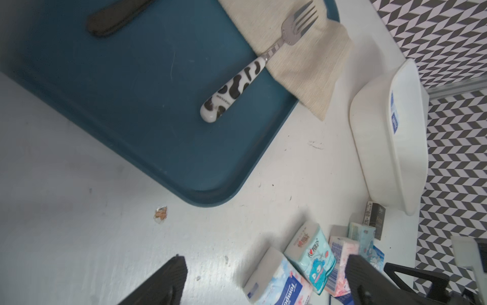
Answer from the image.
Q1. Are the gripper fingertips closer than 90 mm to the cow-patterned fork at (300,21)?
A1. no

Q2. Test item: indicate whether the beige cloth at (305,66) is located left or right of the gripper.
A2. right

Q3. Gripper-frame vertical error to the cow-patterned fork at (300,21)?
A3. up: 133 mm

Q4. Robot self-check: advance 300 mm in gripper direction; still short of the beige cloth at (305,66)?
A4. no

